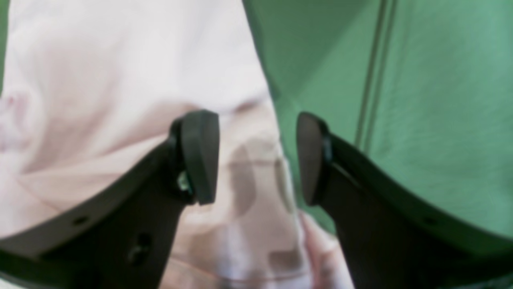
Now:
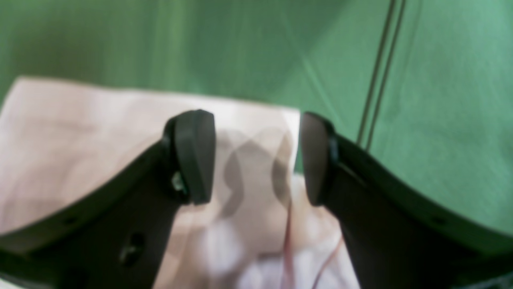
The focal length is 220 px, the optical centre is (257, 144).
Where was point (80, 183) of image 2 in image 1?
hidden
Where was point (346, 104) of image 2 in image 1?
hidden
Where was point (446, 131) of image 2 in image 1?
[441, 165]
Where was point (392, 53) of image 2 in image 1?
[380, 91]
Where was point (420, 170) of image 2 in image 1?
hidden
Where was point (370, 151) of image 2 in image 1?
hidden
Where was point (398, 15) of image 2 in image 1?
[385, 54]
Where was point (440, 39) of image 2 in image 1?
[430, 74]
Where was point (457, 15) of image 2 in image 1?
[446, 50]
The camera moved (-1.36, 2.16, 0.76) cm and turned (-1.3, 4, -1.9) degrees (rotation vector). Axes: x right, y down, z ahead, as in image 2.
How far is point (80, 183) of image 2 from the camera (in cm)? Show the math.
Same point in image 1: hidden, so can't triangulate
Depth by eye ≈ 13.7 cm
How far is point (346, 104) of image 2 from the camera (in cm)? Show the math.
Same point in image 1: hidden, so can't triangulate
Depth by eye ≈ 13.5 cm
